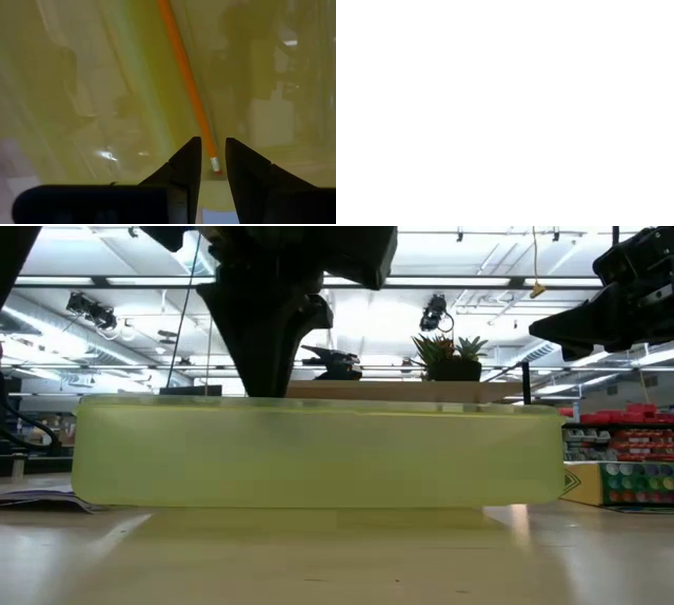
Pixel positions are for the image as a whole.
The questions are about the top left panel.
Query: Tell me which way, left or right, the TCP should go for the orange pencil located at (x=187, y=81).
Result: left
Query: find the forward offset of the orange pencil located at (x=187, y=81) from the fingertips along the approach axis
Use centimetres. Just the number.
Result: 5.8
